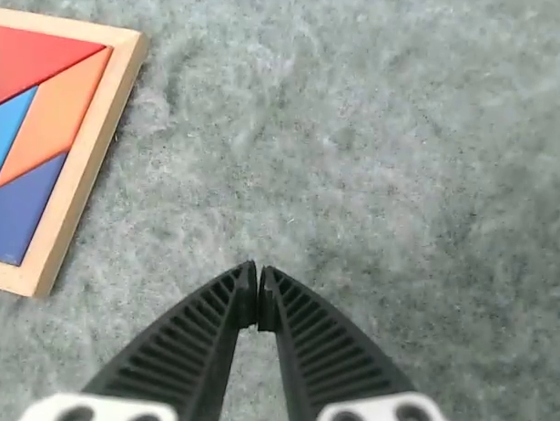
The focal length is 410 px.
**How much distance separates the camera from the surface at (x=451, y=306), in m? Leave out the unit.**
0.15

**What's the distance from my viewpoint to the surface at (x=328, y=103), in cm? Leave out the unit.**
18

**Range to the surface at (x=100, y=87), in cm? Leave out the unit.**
18

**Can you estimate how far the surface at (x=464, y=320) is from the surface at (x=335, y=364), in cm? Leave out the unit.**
8

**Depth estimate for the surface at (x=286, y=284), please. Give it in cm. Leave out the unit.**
12

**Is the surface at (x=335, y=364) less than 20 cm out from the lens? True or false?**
True.

